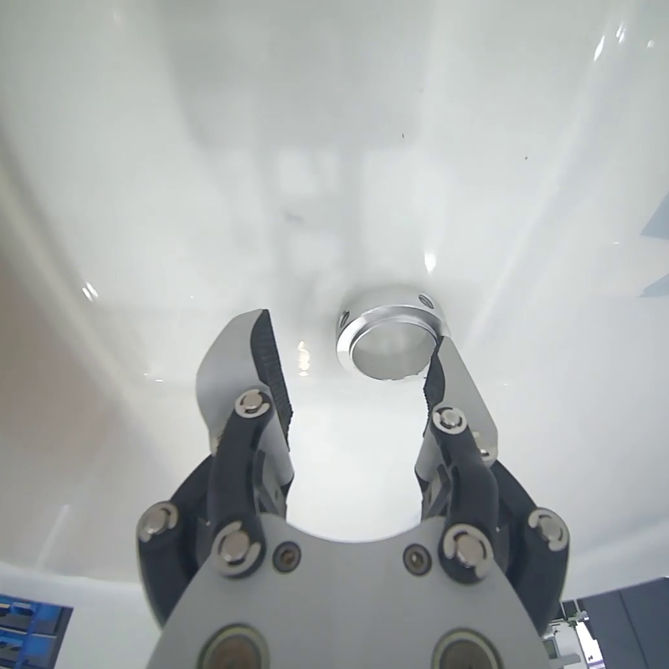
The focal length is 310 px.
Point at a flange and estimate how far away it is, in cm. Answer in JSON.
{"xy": [389, 331], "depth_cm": 13.0}
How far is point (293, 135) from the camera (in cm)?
8.8
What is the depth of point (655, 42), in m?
0.070
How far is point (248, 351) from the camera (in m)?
0.099
